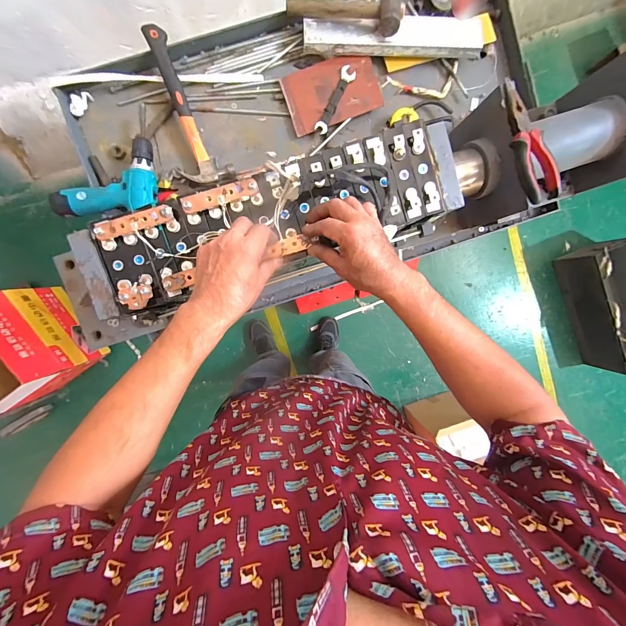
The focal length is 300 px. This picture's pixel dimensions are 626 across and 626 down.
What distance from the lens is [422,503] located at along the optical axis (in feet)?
0.720

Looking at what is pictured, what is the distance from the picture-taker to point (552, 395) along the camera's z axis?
5.271 ft

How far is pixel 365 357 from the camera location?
59.97 inches

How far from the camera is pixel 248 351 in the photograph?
137.4cm

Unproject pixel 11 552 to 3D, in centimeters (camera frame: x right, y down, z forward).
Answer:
(-21.9, 17.4, 21.7)

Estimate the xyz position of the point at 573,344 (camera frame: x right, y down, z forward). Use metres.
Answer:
(1.362, 0.166, 1.562)

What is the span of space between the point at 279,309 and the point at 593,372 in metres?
1.670

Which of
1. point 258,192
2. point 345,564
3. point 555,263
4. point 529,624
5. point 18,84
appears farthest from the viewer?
point 555,263

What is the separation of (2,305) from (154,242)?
3.409 ft

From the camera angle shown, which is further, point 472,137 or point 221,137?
point 221,137

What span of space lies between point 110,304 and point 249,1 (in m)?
1.216

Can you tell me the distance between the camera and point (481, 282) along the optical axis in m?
1.490

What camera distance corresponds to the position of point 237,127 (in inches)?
27.91

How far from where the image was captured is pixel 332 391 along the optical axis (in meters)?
0.431

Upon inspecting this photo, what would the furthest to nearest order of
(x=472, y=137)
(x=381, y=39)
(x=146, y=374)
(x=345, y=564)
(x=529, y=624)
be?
(x=381, y=39) → (x=472, y=137) → (x=146, y=374) → (x=345, y=564) → (x=529, y=624)

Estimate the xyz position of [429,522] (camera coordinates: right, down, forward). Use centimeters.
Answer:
(8.1, 14.4, 20.6)

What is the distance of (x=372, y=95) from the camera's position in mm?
687

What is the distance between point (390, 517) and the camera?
0.203m

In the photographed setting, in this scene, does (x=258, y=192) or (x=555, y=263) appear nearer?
(x=258, y=192)

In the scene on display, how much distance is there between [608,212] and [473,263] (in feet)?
2.300

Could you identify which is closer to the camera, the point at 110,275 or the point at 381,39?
the point at 110,275

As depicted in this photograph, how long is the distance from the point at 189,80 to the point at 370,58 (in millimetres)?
416

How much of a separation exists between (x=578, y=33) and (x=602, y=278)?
1135 millimetres
